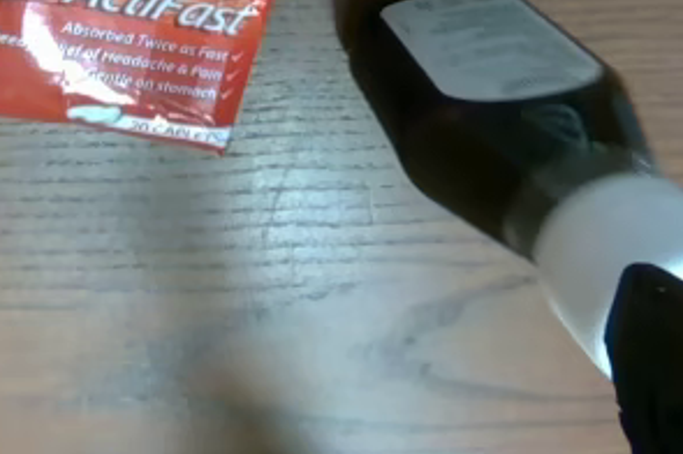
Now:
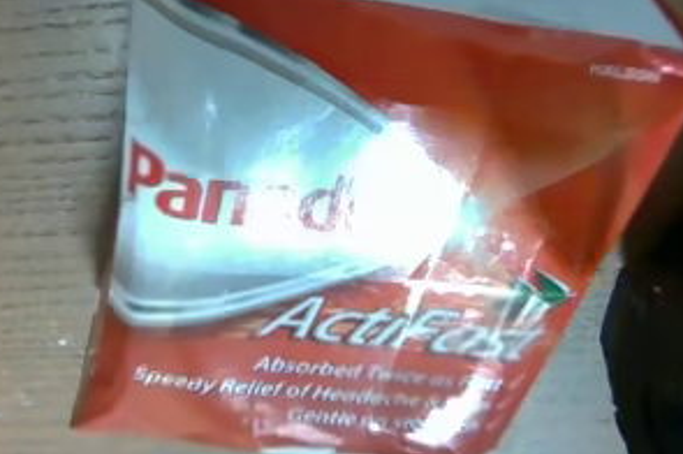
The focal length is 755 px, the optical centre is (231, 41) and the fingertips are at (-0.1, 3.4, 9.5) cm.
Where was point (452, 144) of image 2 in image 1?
out of view
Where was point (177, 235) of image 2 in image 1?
out of view
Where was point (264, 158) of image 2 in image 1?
out of view
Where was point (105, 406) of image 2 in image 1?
out of view
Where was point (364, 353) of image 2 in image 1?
[135, 23]
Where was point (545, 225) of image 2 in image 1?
out of view
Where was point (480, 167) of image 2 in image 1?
out of view
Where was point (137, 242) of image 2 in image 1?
out of view
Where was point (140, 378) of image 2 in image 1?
out of view
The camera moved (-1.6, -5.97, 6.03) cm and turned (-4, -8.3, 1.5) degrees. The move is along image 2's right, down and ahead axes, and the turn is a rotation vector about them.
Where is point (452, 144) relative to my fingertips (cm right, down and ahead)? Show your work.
Match in image 1: out of view, so can't triangulate
Estimated depth ≈ 9.0 cm
Right of the camera = (x - centre x) × depth / focal length = (452 - 231) × 9.0 / 755 = 2.6 cm
Down from the camera = (y - centre y) × depth / focal length = (144 - 41) × 9.0 / 755 = 1.2 cm
Offset = (right, down, depth) - fingertips = (2.6, 1.2, 9.0) - (-0.1, 3.4, 9.5) = (2.7, -2.2, -0.5) cm
Between the fingers? no
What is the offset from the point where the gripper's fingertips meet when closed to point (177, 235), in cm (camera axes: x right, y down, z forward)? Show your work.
Match in image 1: out of view, so can't triangulate
Estimated depth ≈ 9.4 cm
Right of the camera = (x - centre x) × depth / focal length = (177 - 231) × 9.4 / 755 = -0.7 cm
Down from the camera = (y - centre y) × depth / focal length = (235 - 41) × 9.4 / 755 = 2.4 cm
Offset = (right, down, depth) - fingertips = (-0.7, 2.4, 9.4) - (-0.1, 3.4, 9.5) = (-0.6, -1.0, -0.1) cm
Between the fingers? yes
